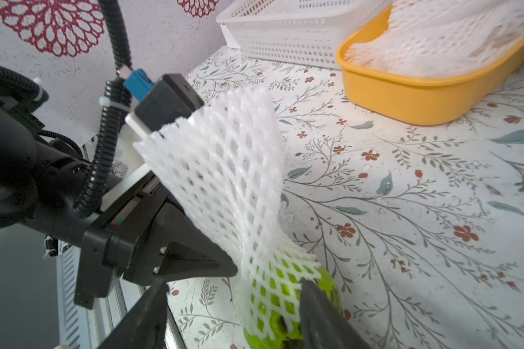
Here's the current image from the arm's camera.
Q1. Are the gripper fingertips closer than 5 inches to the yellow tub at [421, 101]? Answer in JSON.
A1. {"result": false}

